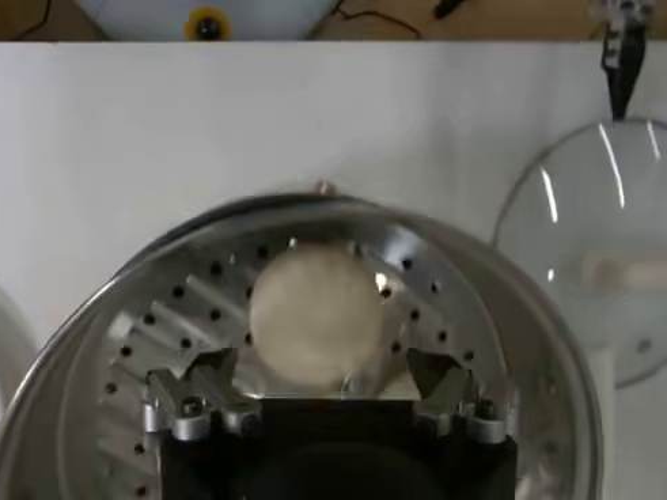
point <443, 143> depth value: 0.432 meters.
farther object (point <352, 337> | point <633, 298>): Point <633, 298>.
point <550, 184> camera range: 0.463 meters.
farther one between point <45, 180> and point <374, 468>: Point <45, 180>.
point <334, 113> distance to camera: 0.403 meters.
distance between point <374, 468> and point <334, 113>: 0.332 meters.
